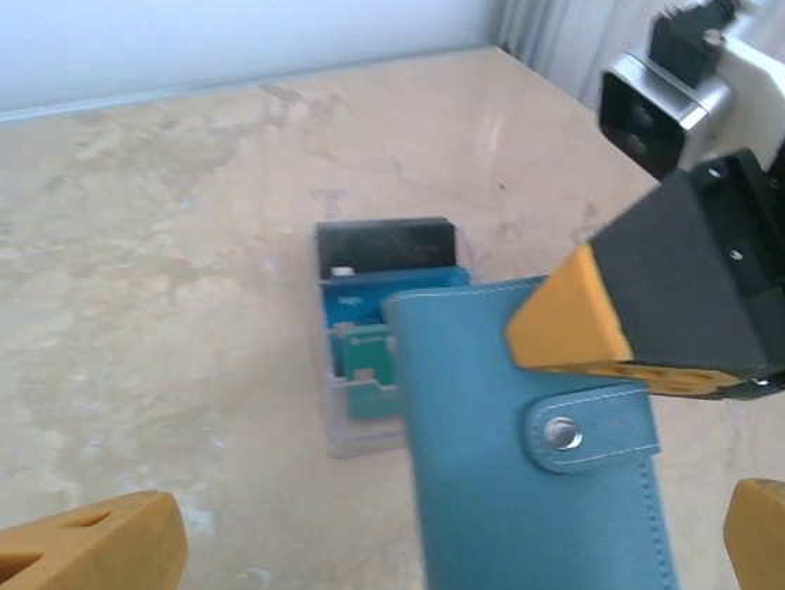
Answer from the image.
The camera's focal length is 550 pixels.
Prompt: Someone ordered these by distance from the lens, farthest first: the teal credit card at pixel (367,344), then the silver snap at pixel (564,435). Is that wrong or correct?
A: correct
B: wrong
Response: A

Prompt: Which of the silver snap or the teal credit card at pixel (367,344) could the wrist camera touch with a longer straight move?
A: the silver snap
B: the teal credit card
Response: B

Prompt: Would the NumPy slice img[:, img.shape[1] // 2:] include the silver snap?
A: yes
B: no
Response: A

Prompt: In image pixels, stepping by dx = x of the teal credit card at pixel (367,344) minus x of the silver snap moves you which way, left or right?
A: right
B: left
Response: B

